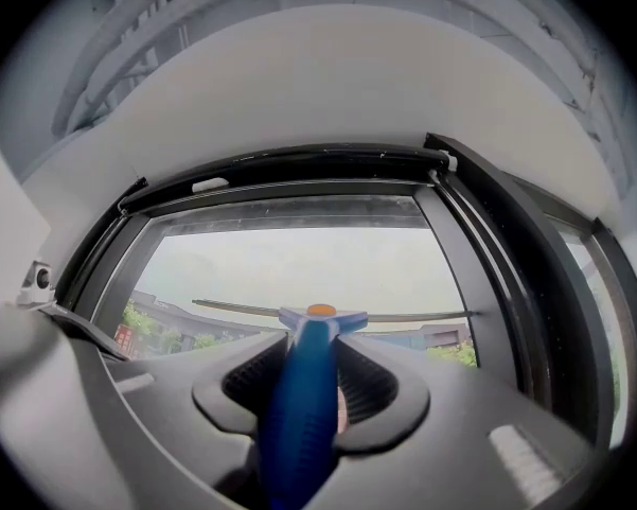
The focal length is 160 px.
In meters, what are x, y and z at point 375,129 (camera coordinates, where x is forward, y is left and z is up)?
(0.285, -0.124, 0.268)

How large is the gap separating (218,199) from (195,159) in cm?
17.0

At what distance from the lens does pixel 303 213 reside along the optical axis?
0.30m

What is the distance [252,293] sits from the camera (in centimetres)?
20.7

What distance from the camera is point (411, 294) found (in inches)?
7.08

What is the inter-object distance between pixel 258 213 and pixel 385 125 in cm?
32.9

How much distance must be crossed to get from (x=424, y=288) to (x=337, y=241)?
0.465ft

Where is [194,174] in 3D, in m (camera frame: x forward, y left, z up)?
(0.235, 0.230, 0.152)

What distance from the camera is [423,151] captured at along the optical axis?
20.0cm

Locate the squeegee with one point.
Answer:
[302, 414]

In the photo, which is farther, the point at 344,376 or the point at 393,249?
the point at 393,249

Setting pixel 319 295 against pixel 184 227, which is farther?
pixel 184 227

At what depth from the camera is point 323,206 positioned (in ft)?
1.00

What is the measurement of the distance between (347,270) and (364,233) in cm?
8.5

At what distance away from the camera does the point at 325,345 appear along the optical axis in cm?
8.8

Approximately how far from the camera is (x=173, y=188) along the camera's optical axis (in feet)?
0.81

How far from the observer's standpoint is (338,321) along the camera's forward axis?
109mm

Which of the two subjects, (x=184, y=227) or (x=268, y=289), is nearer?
(x=268, y=289)
